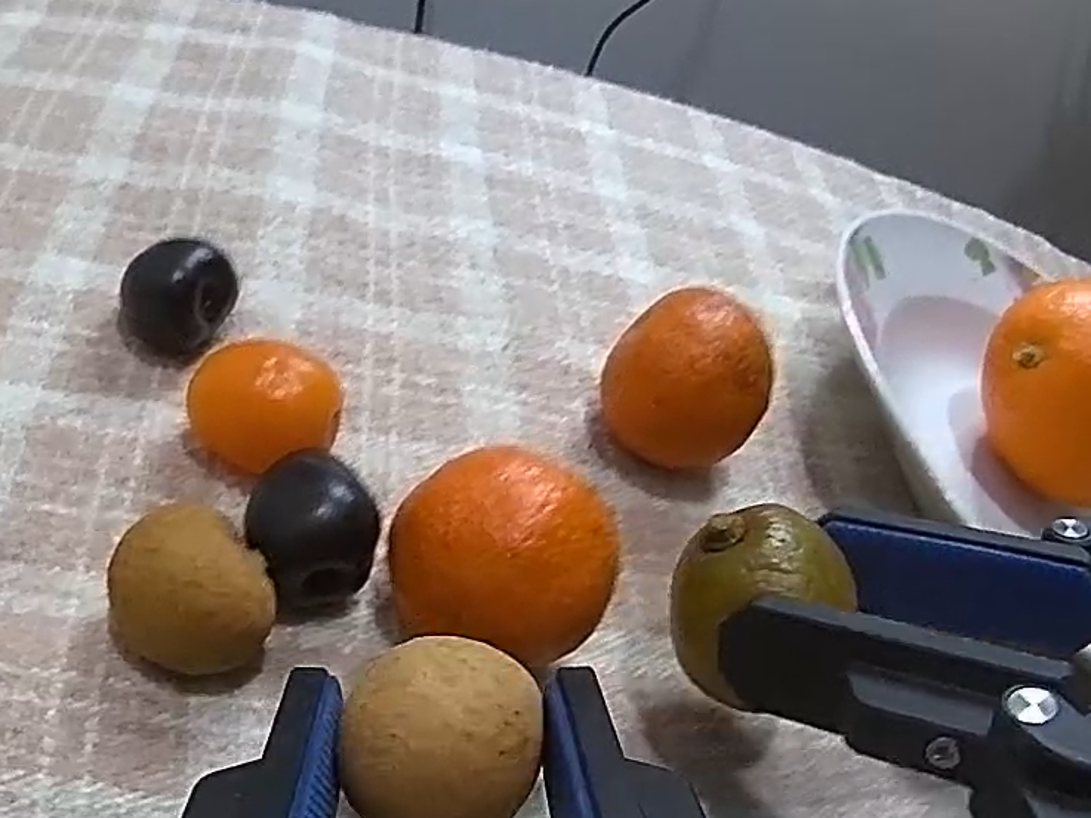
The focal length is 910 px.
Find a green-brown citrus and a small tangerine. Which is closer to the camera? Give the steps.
Green-brown citrus: pixel (740, 580), depth ≈ 13.4 cm
Small tangerine: pixel (264, 403), depth ≈ 15.5 cm
Comparison: 13.4 < 15.5
Closer: green-brown citrus
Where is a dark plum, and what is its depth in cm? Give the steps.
Location: (314, 527)
Edge pixels: (283, 460), (348, 606)
Size in pixels = √((348 − 283)² + (606 − 460)²) = 160 px
Actual size ≈ 2.6 cm
Distance = focal length × actual size ÷ size in pixels = 910 × 2.6 ÷ 160 = 14.8 cm
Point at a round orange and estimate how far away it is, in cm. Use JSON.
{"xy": [1087, 388], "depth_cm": 19.1}
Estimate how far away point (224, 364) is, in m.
0.16
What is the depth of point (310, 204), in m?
0.22
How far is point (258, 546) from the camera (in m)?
0.14
